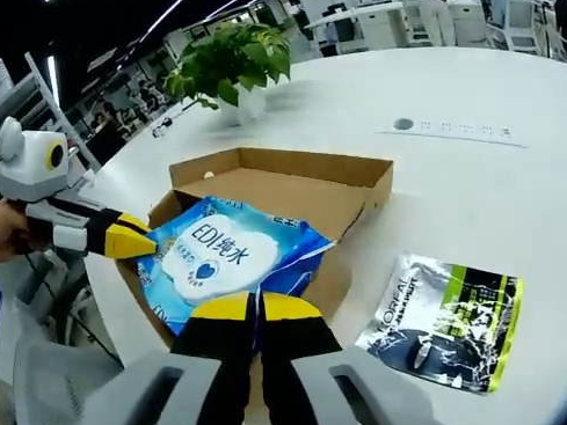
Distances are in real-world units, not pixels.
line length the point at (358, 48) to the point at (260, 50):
389.8cm
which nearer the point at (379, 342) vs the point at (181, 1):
the point at (379, 342)
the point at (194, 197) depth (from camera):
32.8cm
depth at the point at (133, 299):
34.9cm
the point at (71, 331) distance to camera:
130.9cm
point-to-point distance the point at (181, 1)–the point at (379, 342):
665.0cm
